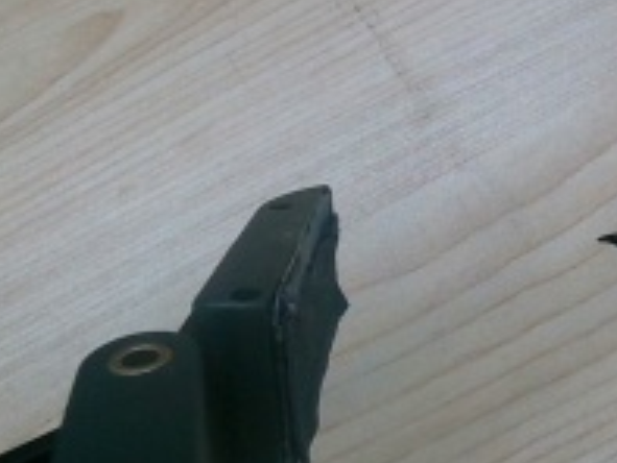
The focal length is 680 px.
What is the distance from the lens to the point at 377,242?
0.181 metres

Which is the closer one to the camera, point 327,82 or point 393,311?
point 393,311

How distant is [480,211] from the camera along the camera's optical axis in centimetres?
17.8

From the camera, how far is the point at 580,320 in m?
0.165

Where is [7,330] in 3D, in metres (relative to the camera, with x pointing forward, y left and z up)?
(0.190, 0.075, -0.025)

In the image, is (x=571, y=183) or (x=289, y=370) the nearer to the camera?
(x=289, y=370)

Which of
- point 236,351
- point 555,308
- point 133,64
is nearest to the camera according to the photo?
point 236,351

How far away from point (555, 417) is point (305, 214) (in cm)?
9.6

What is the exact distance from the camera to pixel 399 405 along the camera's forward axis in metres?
0.167

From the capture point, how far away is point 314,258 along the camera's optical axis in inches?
3.81

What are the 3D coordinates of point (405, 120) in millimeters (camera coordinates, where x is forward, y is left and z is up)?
(190, -28, 31)

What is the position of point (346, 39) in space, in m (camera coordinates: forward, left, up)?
(0.201, -0.012, 0.056)

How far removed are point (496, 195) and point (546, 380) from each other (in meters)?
0.051

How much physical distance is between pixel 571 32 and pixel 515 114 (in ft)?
0.105

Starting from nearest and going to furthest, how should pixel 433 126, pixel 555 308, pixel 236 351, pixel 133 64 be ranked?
pixel 236 351
pixel 555 308
pixel 433 126
pixel 133 64

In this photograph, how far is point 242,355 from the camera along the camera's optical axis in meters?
0.082

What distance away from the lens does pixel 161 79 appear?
8.10 inches

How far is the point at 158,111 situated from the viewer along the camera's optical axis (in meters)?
0.203

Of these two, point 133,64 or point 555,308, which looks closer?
point 555,308

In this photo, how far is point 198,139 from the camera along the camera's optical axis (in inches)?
7.81

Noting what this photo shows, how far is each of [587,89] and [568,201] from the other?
0.115ft

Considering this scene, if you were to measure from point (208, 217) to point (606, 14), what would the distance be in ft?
0.424

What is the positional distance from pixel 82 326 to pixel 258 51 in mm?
90
